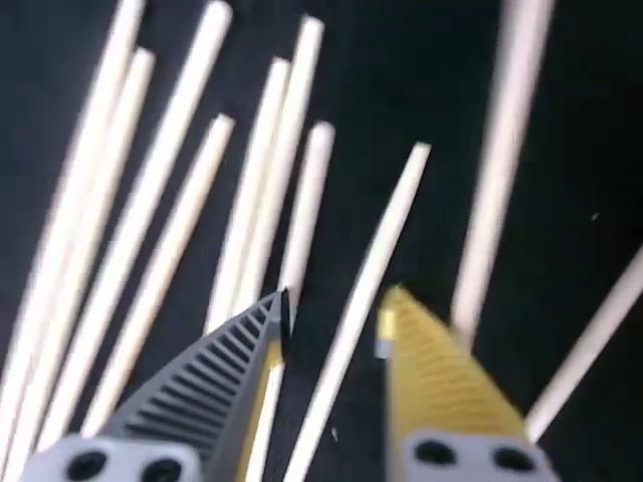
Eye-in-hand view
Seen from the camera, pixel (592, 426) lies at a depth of 14.0 cm.
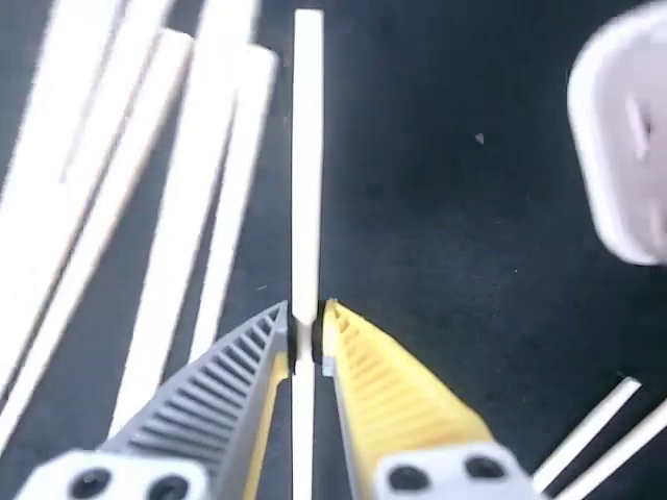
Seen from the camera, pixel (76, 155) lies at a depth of 14.0 cm.
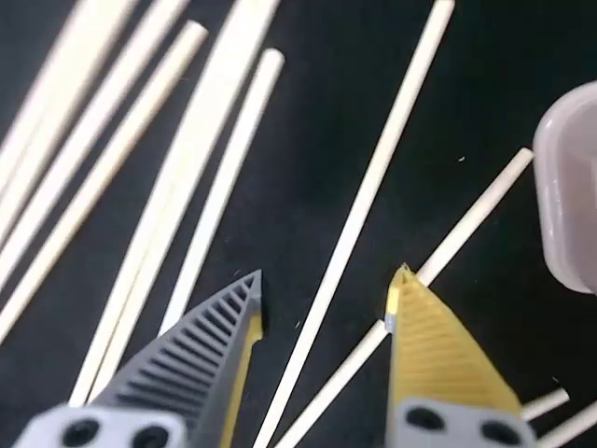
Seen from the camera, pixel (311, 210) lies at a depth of 15.6 cm.
